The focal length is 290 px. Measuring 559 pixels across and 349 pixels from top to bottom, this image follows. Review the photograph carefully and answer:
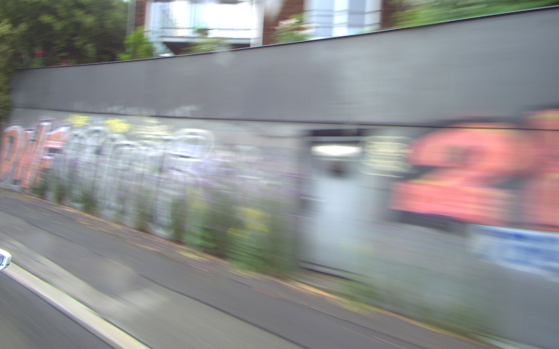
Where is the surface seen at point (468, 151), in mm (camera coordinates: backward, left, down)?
(-3186, -2080, -323)

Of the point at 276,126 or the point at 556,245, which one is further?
the point at 276,126

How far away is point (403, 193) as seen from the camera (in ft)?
11.4

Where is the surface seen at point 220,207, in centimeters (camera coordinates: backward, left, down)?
(-473, 98, 40)

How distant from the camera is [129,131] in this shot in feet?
21.2

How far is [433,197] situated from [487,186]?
518mm

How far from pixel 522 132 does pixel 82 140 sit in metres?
8.83

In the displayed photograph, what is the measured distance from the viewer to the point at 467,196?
3.13 meters

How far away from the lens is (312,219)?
443 cm

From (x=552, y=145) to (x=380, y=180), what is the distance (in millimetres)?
1662

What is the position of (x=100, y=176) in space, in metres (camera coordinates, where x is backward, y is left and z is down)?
(-6.61, 4.15, -0.13)

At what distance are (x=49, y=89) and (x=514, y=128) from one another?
1075 cm

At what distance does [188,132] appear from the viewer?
18.2ft

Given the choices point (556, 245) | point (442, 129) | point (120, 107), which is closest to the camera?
point (556, 245)

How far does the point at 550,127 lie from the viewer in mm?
2864

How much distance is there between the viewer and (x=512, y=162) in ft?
9.82

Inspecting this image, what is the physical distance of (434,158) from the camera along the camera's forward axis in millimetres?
3373

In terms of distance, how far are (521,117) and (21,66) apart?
41.5 ft

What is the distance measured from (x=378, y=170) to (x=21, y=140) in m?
10.6

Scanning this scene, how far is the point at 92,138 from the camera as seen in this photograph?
710 centimetres

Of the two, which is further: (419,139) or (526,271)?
(419,139)

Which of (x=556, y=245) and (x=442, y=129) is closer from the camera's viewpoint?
(x=556, y=245)

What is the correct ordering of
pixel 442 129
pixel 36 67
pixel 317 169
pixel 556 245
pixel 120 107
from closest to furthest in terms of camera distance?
pixel 556 245
pixel 442 129
pixel 317 169
pixel 120 107
pixel 36 67
